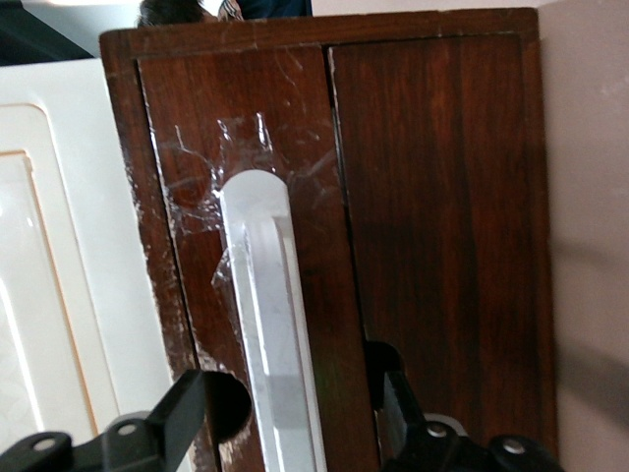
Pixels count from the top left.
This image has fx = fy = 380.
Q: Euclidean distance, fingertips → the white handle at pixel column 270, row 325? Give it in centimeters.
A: 2.6 centimeters
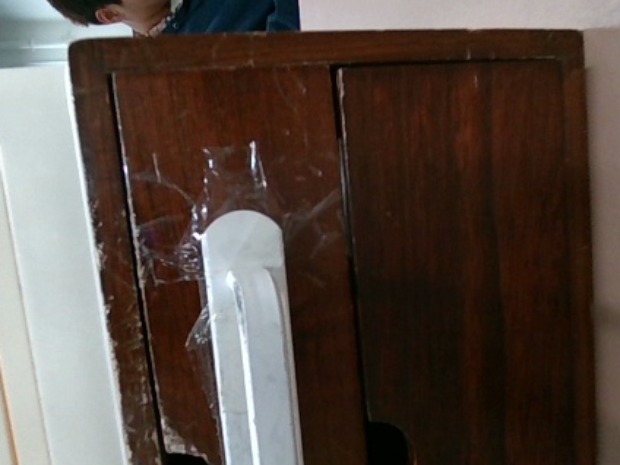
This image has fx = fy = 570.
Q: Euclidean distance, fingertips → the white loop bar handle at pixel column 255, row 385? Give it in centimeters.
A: 2.9 centimeters
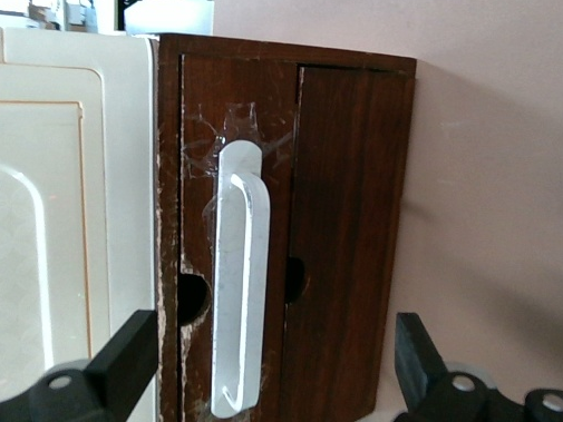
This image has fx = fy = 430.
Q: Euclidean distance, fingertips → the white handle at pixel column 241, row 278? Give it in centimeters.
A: 13.9 centimeters
